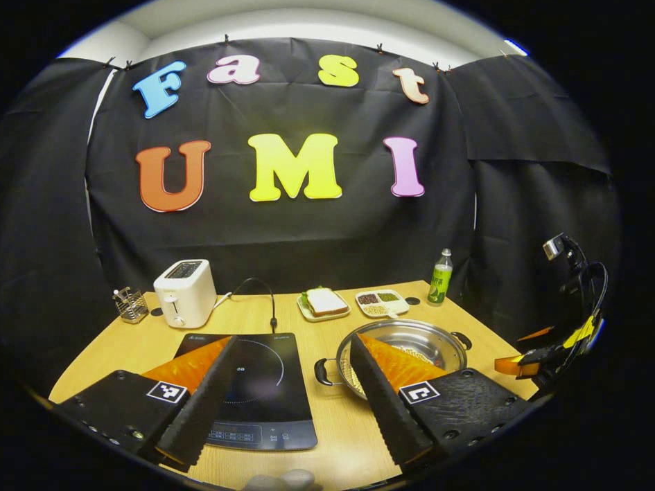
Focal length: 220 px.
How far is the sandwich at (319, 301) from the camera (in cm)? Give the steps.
Real size ~ 11.9 cm
Edge pixels: (304, 304), (341, 298)
Size in pixels = sqrt((341 - 304)**2 + (304 - 298)**2) = 37 px
Distance = focal length * real size / size in pixels = 220 * 11.9 / 37 = 70.8 cm
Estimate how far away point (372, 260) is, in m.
0.93
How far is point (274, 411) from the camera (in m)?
0.27
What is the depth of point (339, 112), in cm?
79.9
